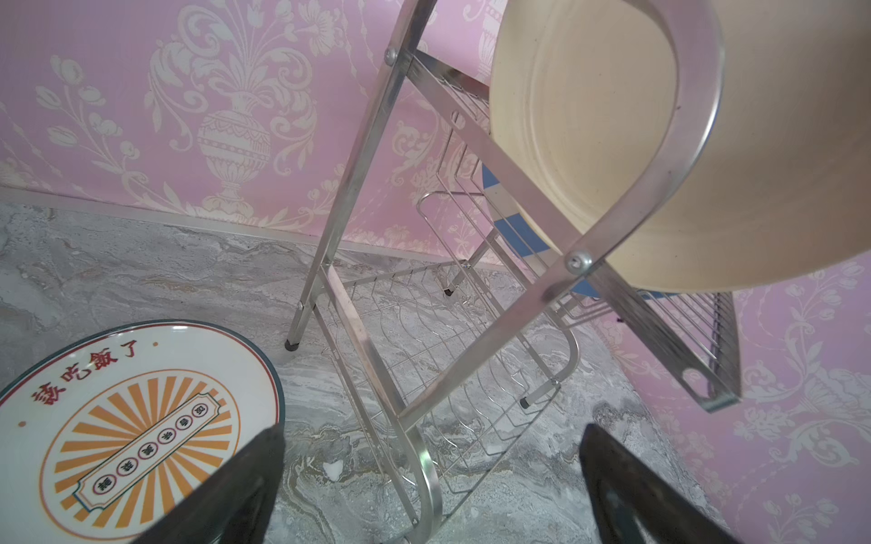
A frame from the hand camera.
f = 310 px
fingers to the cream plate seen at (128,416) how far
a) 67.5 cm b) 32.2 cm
b
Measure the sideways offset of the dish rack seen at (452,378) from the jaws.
right: 1.2 cm
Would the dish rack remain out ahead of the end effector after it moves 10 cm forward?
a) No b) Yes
a
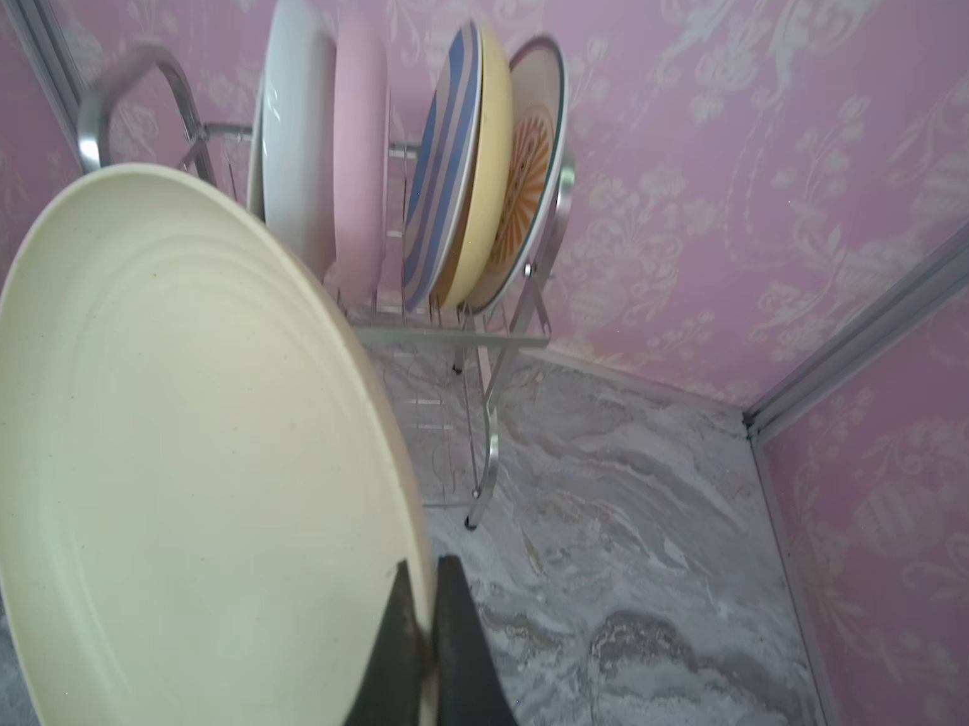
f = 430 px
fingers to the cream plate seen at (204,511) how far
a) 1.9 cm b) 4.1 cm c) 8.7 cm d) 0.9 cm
c
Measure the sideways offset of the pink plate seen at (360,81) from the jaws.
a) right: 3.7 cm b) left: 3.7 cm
b
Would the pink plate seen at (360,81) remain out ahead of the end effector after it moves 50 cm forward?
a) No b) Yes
a
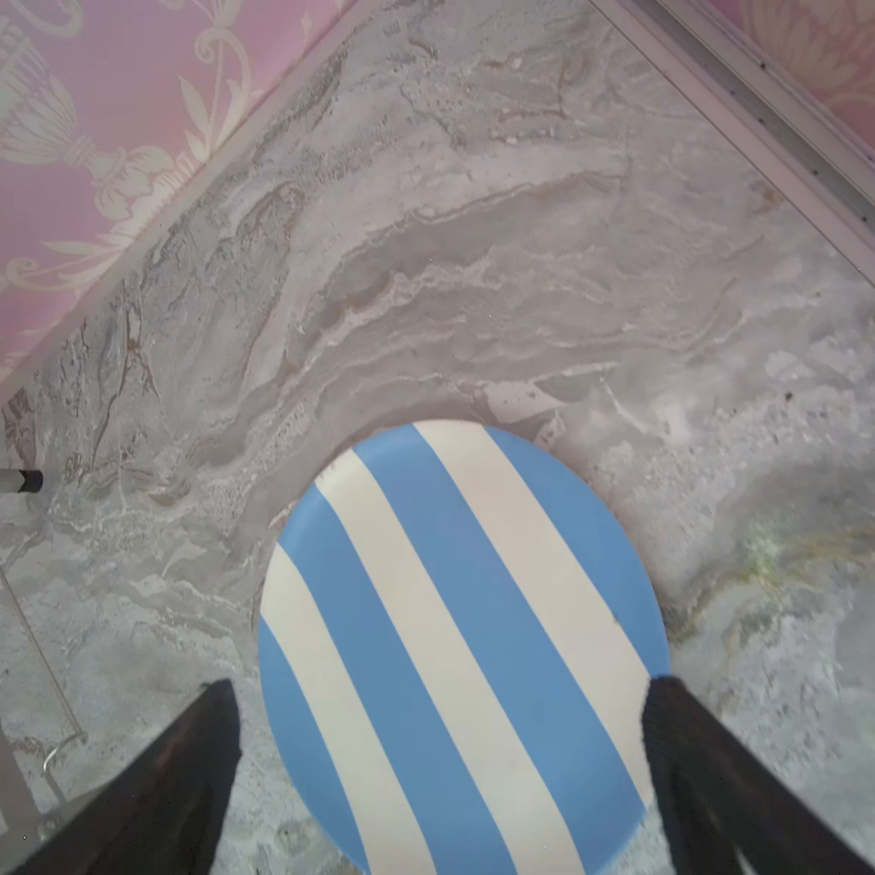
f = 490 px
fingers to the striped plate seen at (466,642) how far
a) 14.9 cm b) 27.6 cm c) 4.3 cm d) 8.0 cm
a
